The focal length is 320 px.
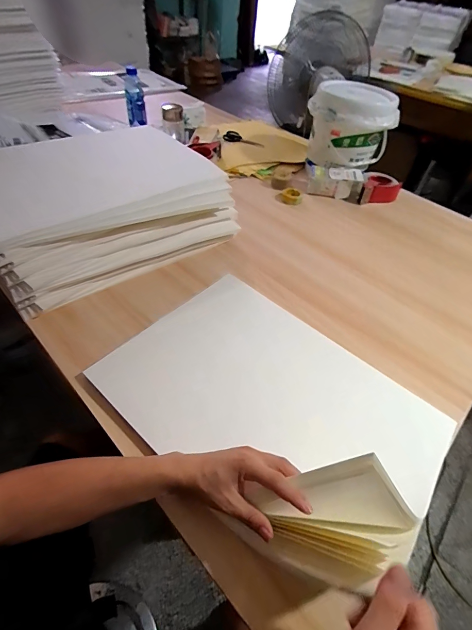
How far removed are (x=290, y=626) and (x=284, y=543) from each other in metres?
0.098

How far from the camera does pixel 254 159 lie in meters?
1.259

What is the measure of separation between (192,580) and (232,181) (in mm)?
1283

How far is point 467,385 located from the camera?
2.004 feet

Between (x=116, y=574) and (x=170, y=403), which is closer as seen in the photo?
(x=170, y=403)

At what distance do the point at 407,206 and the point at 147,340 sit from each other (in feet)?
3.163

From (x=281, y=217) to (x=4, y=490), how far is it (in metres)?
0.862

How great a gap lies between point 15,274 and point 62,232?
11.0 cm

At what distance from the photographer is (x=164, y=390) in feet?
2.115

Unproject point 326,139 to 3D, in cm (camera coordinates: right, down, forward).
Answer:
(29.2, -56.3, 102.3)

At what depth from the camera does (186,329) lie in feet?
2.135

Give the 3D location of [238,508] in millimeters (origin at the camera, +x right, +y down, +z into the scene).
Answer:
(3, 227, 374)

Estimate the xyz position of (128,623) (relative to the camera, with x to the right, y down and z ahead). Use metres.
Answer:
(-0.294, 0.840, 0.868)

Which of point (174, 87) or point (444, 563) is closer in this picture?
point (444, 563)

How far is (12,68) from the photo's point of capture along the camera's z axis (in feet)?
3.528

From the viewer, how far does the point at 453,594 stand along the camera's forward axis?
101.5cm

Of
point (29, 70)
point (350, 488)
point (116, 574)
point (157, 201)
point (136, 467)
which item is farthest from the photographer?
point (29, 70)

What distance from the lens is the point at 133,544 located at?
0.999m

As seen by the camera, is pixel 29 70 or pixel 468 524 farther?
pixel 468 524

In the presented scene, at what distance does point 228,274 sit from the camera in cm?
72.4

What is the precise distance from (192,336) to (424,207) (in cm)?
91.5

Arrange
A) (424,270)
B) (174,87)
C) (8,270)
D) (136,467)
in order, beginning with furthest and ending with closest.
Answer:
(174,87) → (424,270) → (8,270) → (136,467)

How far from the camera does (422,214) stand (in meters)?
1.043
